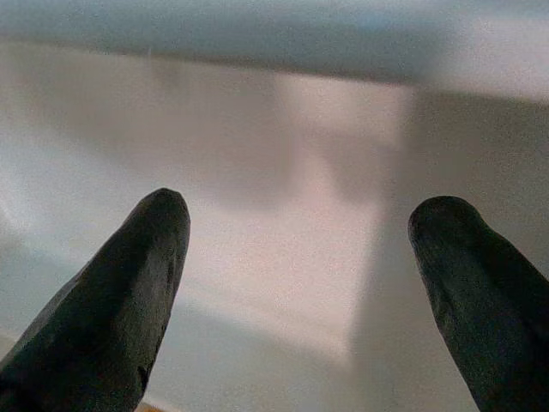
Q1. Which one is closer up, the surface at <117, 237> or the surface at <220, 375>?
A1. the surface at <117, 237>

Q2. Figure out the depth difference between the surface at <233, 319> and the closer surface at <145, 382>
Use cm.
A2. around 14.1 cm

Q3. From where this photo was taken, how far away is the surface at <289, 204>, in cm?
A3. around 16.3 cm

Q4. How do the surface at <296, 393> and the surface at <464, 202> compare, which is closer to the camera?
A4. the surface at <464, 202>

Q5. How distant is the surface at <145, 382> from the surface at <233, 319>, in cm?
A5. around 14.6 cm

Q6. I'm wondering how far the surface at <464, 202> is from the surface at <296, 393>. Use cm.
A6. around 14.5 cm

